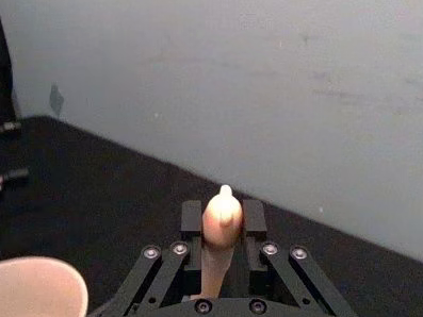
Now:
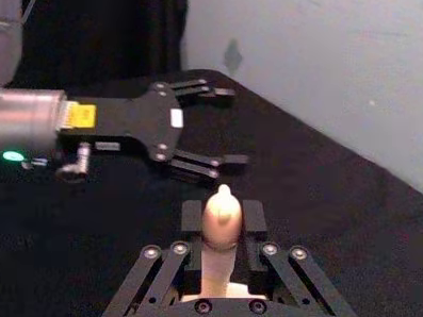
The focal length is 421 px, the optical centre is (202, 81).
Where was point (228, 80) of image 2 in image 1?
[53, 121]
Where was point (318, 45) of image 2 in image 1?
[113, 77]
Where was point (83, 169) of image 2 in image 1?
out of view
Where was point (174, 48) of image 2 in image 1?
[4, 101]
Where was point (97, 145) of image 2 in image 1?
out of view
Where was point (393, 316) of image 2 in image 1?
hidden
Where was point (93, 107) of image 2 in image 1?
out of view
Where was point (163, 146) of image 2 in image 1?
out of view
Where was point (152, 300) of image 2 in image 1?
on the gripper
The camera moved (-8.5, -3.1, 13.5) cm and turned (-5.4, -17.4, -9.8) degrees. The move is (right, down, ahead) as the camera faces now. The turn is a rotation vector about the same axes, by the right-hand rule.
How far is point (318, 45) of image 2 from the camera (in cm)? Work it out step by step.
Match in image 1: (113, 77)
Lens distortion: small
Without the rotation = (113, 77) rotated by (5.4, 17.4, 9.8) degrees = (247, 33)
Parallax in x = 247 - 318 = -71 px
Pixels from centre = 247 - 202 = 45 px
Depth = (focal length * move right - pixels from centre * move ahead) / parallax = (421 * (-8.5) - 45 * 13.5) / (-71) = (-3578.5 - 607.5) / (-71) = -4186 / (-71) = 59.0 cm
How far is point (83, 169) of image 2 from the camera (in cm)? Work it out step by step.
Match in image 1: out of view, so can't triangulate
Depth by eye ≈ 30.7 cm
